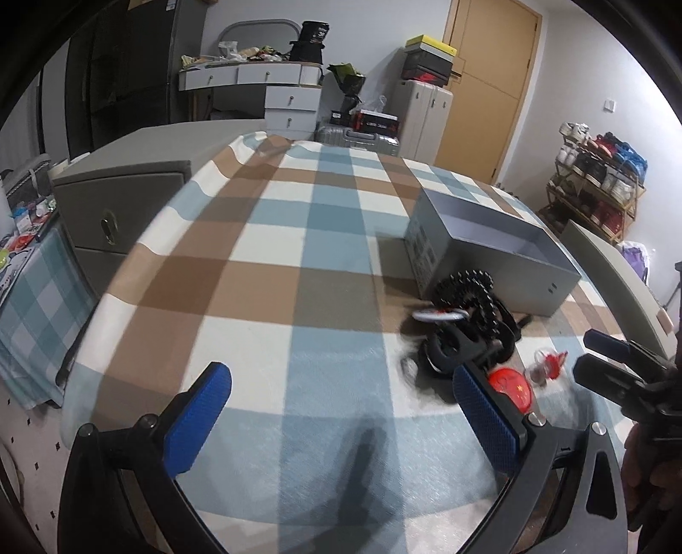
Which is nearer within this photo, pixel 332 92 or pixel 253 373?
pixel 253 373

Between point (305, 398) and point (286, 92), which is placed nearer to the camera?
point (305, 398)

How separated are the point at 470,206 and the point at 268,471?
11.41 inches

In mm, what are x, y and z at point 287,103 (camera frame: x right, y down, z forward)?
(-334, -1154, 1284)

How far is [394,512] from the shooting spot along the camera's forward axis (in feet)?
0.319

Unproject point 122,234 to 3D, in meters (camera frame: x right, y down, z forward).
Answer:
(-0.381, -0.099, 0.331)

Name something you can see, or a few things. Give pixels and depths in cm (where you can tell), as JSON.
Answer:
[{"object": "checked cloth", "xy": [273, 273], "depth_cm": 20.9}, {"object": "shoe rack", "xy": [597, 183]}, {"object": "wooden door", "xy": [490, 85]}, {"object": "grey cabinet", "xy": [128, 200], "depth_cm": 29.1}]

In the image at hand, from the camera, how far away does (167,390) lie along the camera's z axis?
0.402 feet

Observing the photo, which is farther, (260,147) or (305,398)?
(260,147)

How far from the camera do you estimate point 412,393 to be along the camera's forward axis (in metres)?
0.152

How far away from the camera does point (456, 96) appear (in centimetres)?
157.8

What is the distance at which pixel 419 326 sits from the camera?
0.193 m

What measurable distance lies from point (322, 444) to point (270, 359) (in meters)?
0.061

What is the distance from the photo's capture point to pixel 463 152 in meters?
1.940

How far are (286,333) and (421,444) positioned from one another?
4.37 inches

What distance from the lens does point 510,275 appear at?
0.628 ft

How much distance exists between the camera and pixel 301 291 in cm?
20.0

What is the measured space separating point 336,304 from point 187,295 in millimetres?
116
